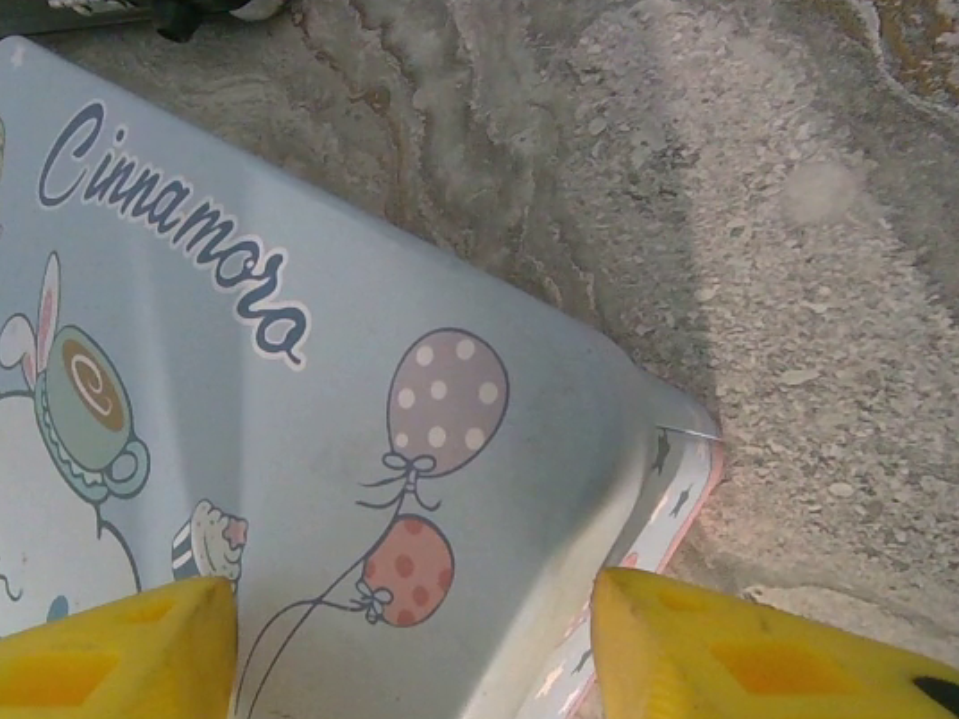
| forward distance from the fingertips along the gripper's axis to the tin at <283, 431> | 1.4 centimetres |
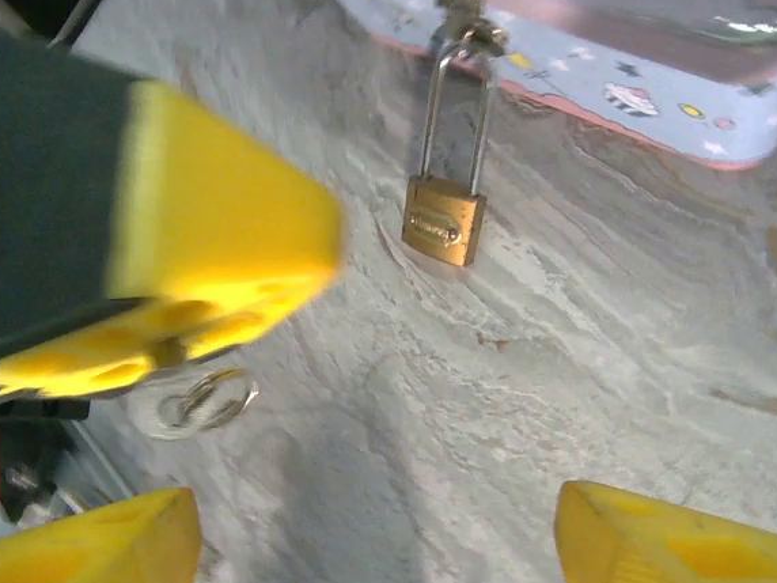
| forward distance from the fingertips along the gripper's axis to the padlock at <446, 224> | 11.5 centimetres |
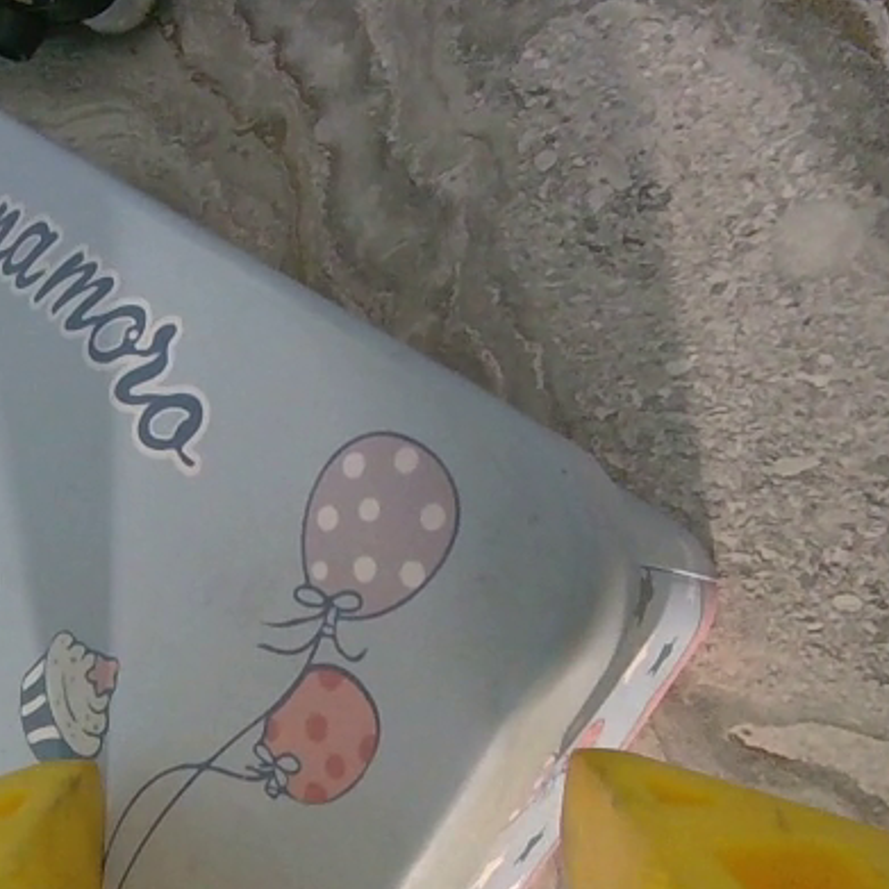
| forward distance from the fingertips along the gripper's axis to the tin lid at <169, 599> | 1.1 centimetres |
